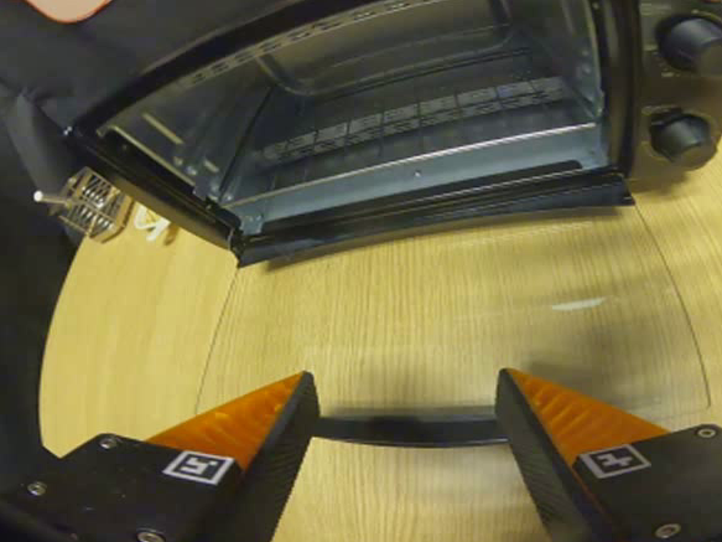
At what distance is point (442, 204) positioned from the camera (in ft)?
0.873

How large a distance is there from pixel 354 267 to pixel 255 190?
0.112 meters

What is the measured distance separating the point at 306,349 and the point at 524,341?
0.500 feet

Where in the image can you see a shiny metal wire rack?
[419,120]

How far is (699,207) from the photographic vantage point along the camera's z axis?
19.0cm

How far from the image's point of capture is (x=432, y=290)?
262 mm

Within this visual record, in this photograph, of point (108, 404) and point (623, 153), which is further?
point (108, 404)

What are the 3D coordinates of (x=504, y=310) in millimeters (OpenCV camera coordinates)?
(85, 28, 231)

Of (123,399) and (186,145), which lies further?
(123,399)

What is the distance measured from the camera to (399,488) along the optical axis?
0.208m

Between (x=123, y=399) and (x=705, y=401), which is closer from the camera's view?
(x=705, y=401)

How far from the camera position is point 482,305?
0.240 meters

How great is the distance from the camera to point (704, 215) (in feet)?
0.612

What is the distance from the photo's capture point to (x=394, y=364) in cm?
25.0

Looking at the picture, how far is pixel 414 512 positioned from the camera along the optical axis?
0.196 m

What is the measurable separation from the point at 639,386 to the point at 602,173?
0.146 m

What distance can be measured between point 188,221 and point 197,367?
0.149 metres

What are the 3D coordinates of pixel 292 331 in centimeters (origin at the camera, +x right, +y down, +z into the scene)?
(-5.2, 5.3, 30.3)
